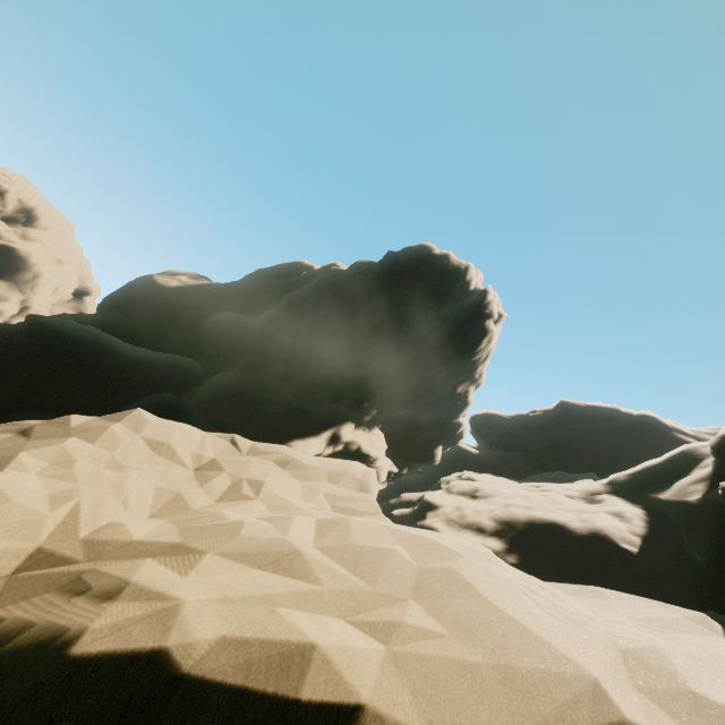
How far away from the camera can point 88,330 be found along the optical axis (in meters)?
22.8

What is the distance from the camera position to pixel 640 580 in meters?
19.5

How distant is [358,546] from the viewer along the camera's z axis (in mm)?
2979

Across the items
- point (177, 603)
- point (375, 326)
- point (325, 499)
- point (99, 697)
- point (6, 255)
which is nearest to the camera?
point (99, 697)

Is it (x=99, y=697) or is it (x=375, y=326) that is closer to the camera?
(x=99, y=697)

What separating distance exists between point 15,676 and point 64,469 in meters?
1.82

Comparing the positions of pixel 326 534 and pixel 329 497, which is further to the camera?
pixel 329 497

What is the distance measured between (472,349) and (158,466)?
32851mm

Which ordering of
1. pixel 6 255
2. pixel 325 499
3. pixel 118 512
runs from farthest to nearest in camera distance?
pixel 6 255, pixel 325 499, pixel 118 512

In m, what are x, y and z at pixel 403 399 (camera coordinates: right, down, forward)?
(4.16, 3.70, 36.44)

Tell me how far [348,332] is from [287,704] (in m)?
28.6

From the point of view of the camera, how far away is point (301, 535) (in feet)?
10.00

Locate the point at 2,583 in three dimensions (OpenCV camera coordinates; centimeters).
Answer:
(-234, 144, 236)

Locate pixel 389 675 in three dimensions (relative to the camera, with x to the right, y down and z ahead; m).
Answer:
(0.14, 1.65, 1.91)

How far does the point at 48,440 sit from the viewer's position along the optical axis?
11.8 feet

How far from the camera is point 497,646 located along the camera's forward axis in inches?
86.2

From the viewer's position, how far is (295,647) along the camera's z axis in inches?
74.8

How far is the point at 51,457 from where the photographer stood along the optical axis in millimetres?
3311

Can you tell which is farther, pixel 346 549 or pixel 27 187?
pixel 27 187

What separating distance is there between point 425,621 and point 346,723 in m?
0.76

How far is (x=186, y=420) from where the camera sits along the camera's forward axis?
62.3ft

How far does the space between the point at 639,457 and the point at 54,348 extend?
200 ft

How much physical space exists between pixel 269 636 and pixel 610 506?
29740 millimetres
